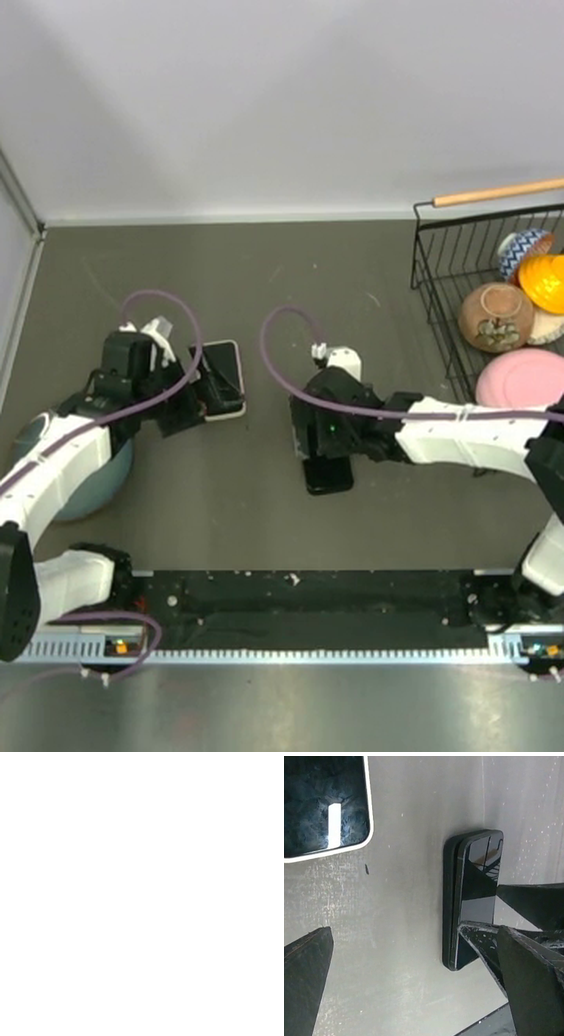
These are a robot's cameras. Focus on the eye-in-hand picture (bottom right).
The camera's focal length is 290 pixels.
Question: Compute the distance from the fingertips to the white-rimmed phone seen at (x=308, y=786). [m] Digits only.
Answer: 0.109

